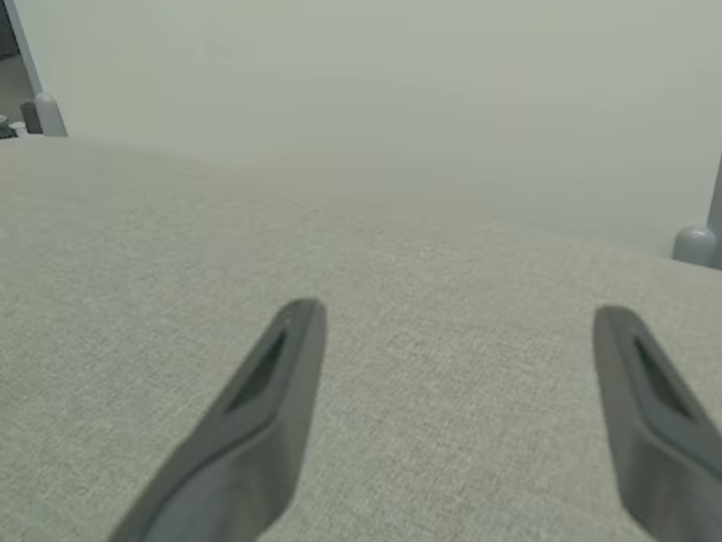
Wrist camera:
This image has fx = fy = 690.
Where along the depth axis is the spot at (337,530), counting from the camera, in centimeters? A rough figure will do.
23 cm, roughly.
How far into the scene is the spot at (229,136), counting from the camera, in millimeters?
944 mm, roughly.
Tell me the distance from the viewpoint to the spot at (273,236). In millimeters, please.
Roughly 416 mm.
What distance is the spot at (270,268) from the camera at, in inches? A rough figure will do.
15 in, roughly.
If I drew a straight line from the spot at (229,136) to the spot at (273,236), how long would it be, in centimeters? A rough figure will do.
About 56 cm.
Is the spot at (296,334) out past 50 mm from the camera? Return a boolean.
true
